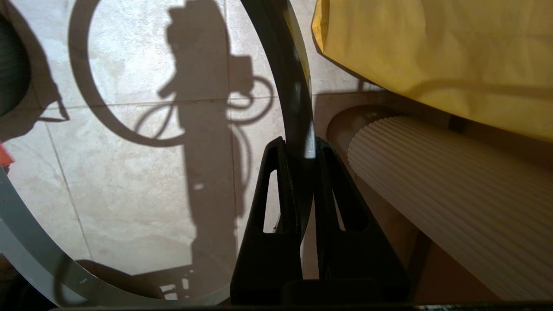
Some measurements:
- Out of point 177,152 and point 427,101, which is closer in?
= point 427,101
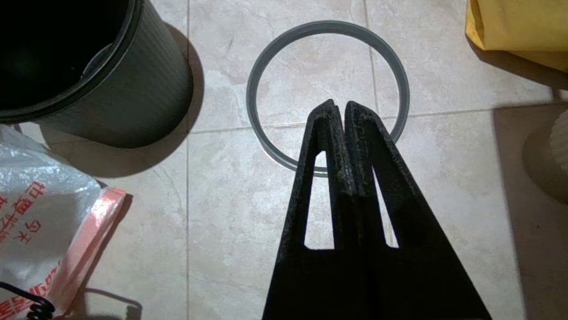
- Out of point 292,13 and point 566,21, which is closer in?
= point 566,21
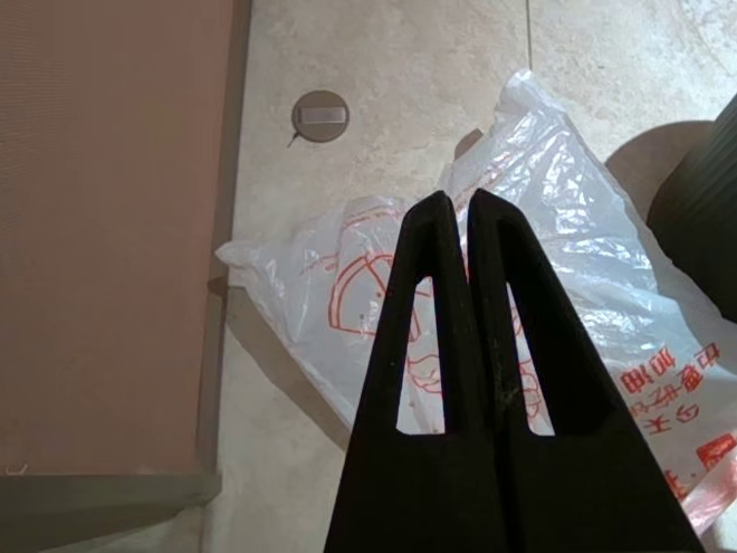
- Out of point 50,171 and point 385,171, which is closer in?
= point 50,171
